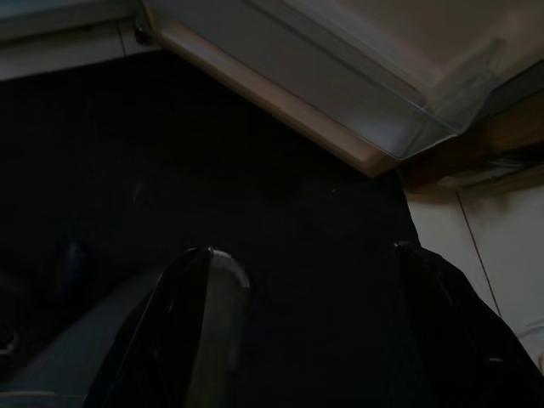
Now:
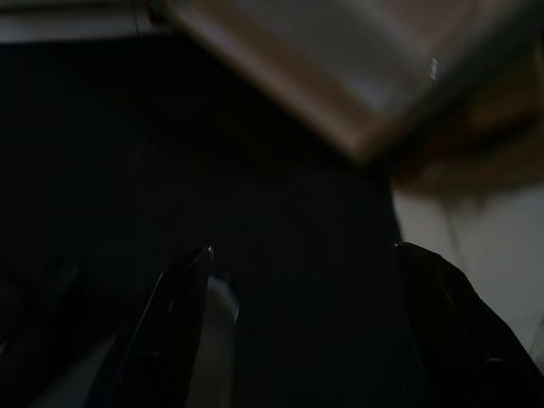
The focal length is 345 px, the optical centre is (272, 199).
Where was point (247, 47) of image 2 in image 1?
[243, 68]
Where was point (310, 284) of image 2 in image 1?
[326, 302]
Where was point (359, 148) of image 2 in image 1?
[372, 164]
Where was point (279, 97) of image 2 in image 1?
[281, 117]
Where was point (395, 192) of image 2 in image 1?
[409, 201]
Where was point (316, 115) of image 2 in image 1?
[321, 133]
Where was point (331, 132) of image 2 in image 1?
[339, 149]
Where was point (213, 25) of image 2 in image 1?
[205, 47]
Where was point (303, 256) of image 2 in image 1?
[318, 274]
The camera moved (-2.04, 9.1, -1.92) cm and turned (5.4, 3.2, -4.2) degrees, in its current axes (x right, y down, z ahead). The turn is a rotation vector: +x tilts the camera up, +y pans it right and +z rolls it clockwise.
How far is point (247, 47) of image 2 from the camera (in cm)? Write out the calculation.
In image 1: (243, 68)
Lens distortion: small
Corrected for the turn = (243, 68) rotated by (-5.4, -3.2, 4.2) degrees = (233, 101)
Disparity in y = 101 - 47 = 54 px
Pixels from centre = 101 - 199 = -98 px
Depth = (focal length * move down - pixels from centre * move ahead) / disparity = (345 * 9.1 - (-98) * (-1.92)) / 54 = (3139.5 - 188.16) / 54 = 2951.34 / 54 = 54.7 cm
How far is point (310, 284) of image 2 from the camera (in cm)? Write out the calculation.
In image 1: (326, 302)
Lens distortion: small
Corrected for the turn = (326, 302) rotated by (-5.4, -3.2, 4.2) degrees = (299, 341)
Disparity in y = 341 - 284 = 57 px
Pixels from centre = 341 - 199 = 142 px
Depth = (focal length * move down - pixels from centre * move ahead) / disparity = (345 * 9.1 - 142 * (-1.92)) / 57 = (3139.5 - (-272.64)) / 57 = 3412.14 / 57 = 59.9 cm
